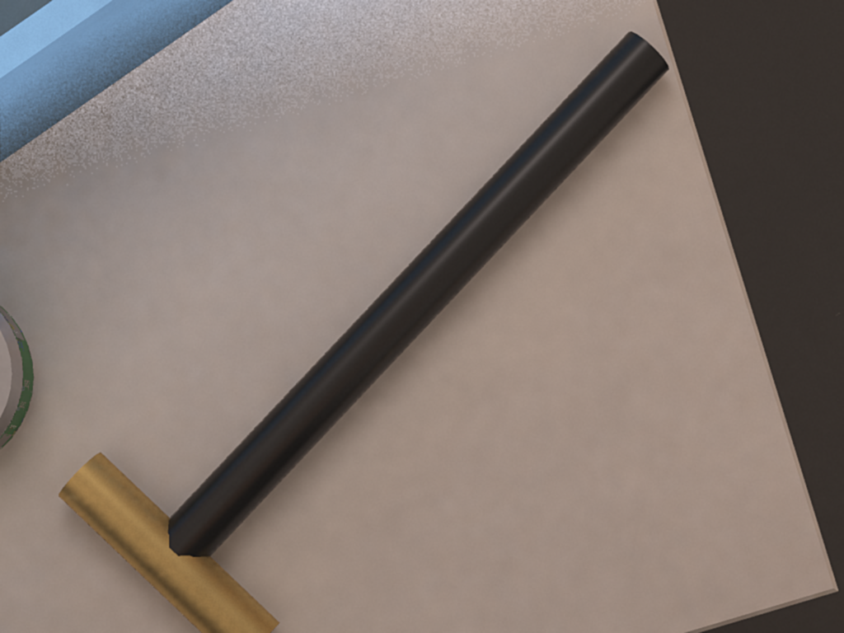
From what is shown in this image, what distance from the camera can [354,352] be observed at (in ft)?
3.203

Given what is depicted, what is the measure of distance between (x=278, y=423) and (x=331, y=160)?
0.125 metres

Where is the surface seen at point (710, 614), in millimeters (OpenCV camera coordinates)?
(129, 133, 991)

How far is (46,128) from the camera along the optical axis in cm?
100.7

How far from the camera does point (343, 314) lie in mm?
1003

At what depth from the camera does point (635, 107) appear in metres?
1.009

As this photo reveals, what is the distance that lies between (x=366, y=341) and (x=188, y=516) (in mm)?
109

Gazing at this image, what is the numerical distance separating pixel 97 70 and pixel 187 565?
0.725 ft

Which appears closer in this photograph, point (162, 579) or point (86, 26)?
point (86, 26)

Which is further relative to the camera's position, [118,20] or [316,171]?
[316,171]

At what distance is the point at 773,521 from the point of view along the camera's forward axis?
3.262 feet

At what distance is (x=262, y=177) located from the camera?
1.008m

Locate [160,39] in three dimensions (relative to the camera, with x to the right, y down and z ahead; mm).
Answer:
(-117, -124, 994)

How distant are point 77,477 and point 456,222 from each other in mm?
201

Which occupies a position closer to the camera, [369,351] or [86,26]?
[86,26]

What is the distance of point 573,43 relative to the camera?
101.1 cm

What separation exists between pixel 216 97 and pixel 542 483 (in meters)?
0.230

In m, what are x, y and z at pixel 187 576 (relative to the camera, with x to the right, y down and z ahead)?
(-0.102, 0.114, 0.969)

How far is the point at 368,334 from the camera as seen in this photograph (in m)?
0.977

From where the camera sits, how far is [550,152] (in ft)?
3.222

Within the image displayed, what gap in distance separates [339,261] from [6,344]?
154 mm
